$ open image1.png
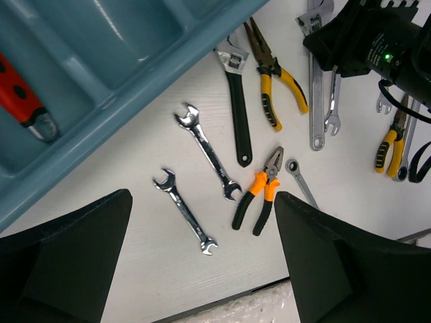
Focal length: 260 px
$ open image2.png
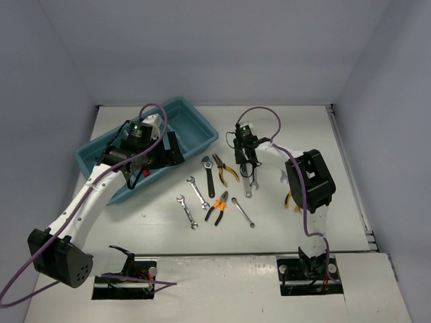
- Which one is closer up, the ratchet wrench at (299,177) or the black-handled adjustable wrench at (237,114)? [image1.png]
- Out of the ratchet wrench at (299,177) and the black-handled adjustable wrench at (237,114), closest to the camera is the black-handled adjustable wrench.
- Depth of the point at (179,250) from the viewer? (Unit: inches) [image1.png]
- Along the camera's viewing axis, the point at (179,250) is 14.6 inches out.
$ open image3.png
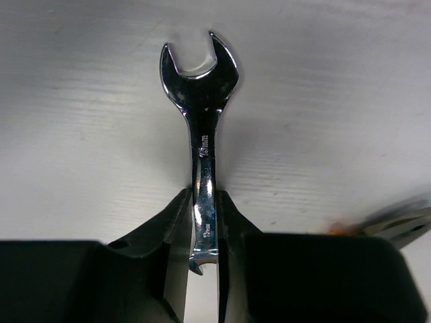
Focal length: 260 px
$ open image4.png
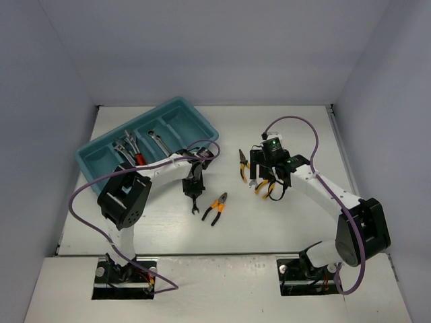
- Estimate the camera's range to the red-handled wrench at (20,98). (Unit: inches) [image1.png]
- From where the picture was taken, the red-handled wrench at (20,98) is about 9.7 inches away.
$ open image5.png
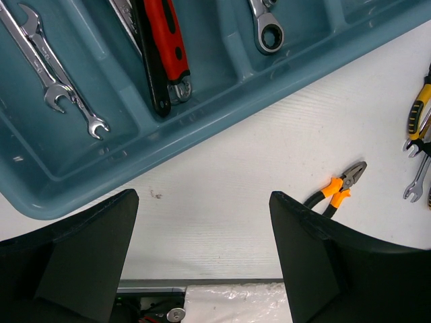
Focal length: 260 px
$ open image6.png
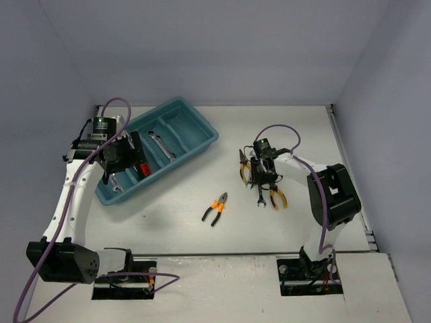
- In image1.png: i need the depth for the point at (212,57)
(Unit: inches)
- Relative to the camera, the point at (212,57) sits at a depth of 13.6 inches.
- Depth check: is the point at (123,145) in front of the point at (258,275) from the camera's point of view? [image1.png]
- Yes
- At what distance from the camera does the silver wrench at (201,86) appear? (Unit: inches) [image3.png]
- The distance from the camera to the silver wrench at (201,86) is 4.3 inches.
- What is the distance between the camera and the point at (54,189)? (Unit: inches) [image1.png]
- The camera is separated from the point at (54,189) by 11.8 inches.
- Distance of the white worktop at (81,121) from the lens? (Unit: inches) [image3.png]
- Along the camera's viewing axis, the white worktop at (81,121) is 4.9 inches out.
